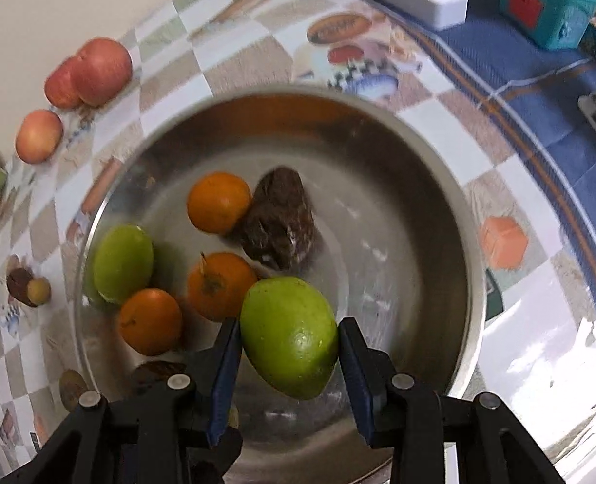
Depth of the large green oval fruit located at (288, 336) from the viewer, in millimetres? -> 101 mm
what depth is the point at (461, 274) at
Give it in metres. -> 0.110 m
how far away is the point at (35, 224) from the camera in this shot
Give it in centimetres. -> 24.1 cm
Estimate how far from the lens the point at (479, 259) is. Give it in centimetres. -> 10.6 cm
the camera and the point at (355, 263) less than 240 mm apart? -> yes
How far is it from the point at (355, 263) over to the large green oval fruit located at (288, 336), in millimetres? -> 65 mm
